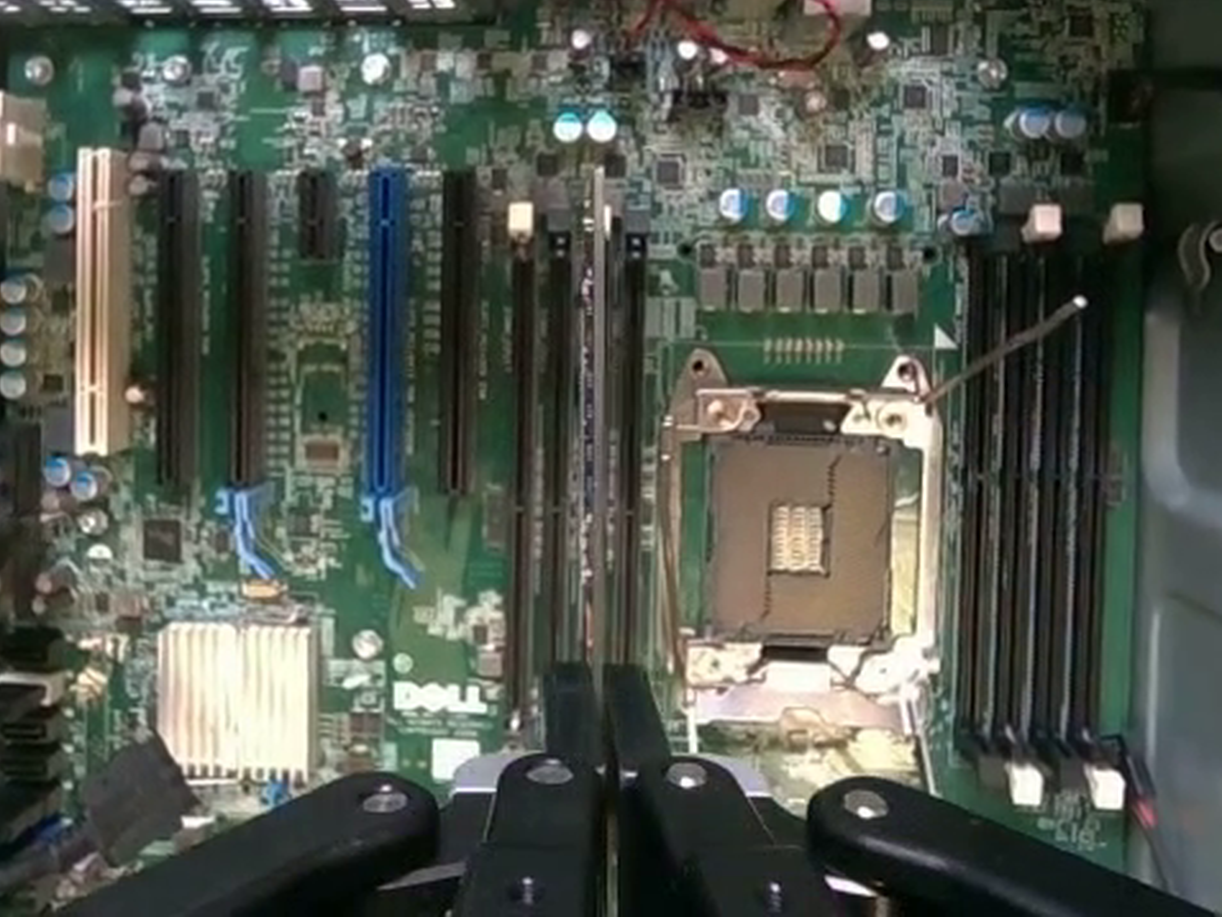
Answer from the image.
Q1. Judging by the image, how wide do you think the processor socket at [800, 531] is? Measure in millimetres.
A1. 78 millimetres

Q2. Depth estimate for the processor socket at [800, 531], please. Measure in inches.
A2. 11.1 inches

